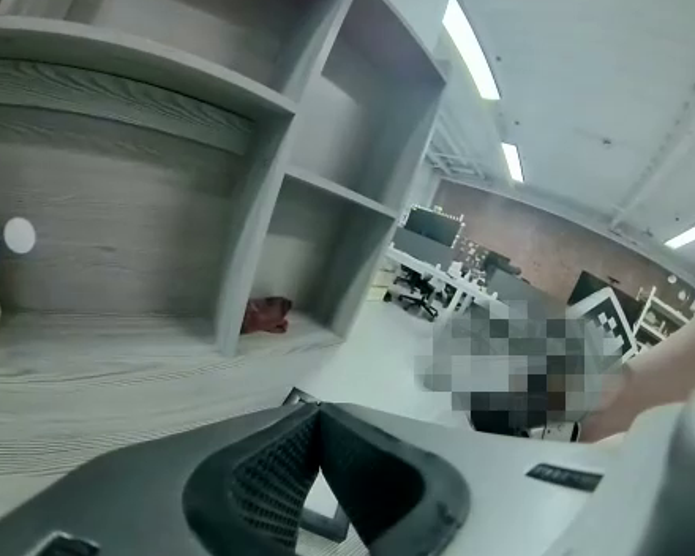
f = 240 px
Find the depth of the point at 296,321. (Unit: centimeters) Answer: about 49.2 cm
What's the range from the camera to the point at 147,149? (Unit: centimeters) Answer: about 22.8 cm
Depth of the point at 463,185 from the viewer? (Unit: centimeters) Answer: about 517.1 cm
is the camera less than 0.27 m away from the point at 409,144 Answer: no
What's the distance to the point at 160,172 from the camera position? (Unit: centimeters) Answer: about 25.3 cm
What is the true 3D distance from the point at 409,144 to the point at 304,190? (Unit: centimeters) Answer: about 22.3 cm
